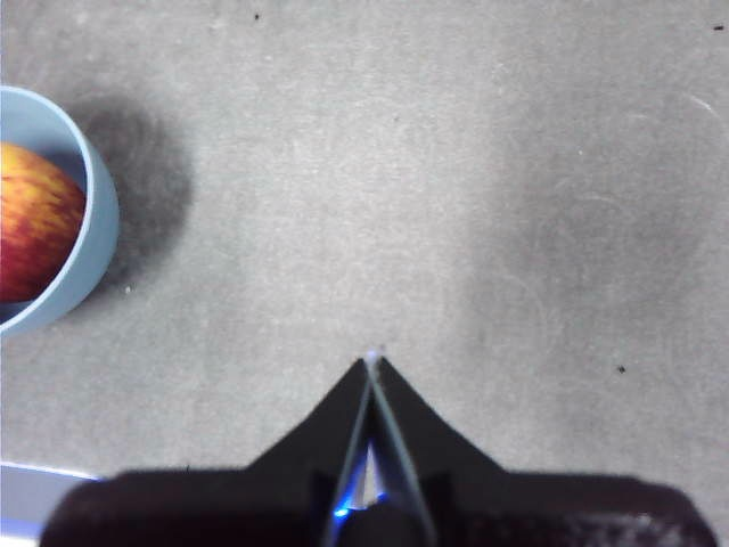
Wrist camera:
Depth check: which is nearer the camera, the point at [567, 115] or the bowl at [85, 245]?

The bowl at [85, 245]

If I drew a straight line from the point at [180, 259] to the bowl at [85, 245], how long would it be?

5 centimetres

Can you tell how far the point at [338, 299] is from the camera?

26 centimetres

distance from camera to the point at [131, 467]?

25 centimetres

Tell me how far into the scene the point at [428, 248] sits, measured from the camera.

26 centimetres

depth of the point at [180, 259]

27 centimetres

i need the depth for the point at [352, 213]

27 centimetres

